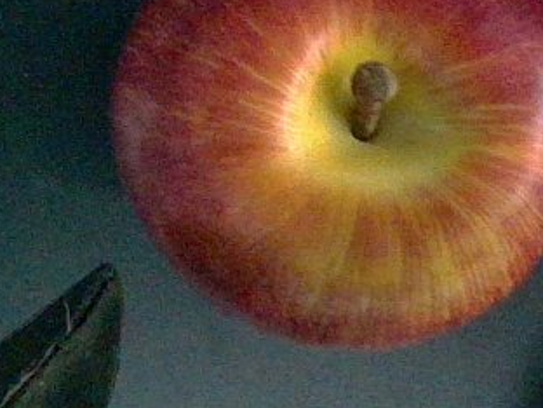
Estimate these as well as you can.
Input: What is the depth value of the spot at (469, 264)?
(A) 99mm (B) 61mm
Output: (A) 99mm
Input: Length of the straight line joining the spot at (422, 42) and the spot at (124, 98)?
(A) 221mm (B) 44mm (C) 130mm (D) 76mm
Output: (B) 44mm
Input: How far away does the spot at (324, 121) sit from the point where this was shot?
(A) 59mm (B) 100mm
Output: (B) 100mm
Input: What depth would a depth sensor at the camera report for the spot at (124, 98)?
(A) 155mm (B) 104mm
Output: (B) 104mm
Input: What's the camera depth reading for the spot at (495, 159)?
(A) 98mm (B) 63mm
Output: (A) 98mm
